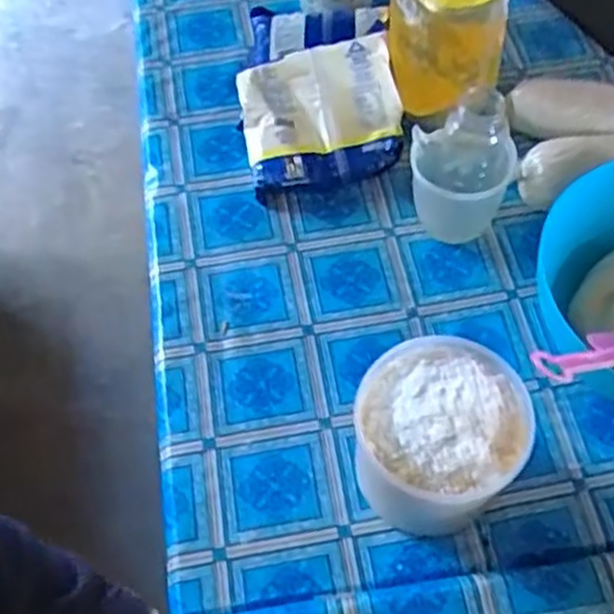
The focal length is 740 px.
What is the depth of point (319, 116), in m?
0.745
